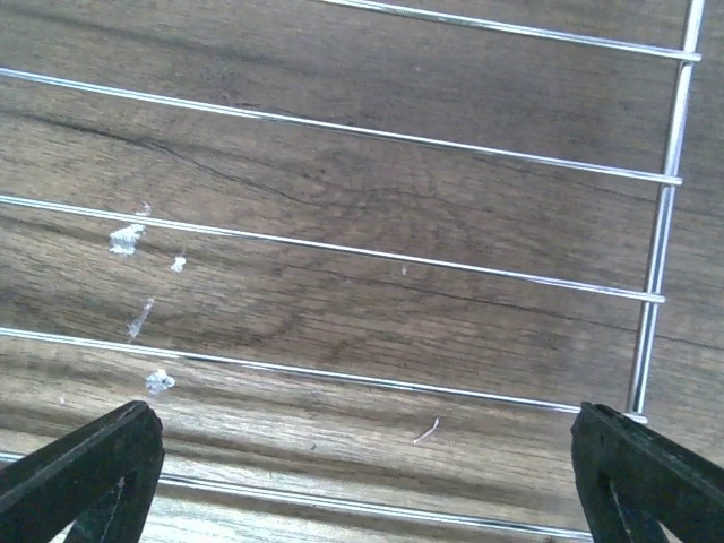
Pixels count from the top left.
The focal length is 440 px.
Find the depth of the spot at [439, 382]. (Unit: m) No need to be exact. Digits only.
0.13
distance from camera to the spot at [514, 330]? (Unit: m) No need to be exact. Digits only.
0.13
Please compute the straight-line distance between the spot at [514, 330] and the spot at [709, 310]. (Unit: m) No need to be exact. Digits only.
0.06
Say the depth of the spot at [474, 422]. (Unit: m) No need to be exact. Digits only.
0.13
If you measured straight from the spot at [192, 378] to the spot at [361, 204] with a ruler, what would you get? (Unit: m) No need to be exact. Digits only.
0.07
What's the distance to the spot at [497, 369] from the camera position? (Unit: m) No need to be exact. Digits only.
0.13
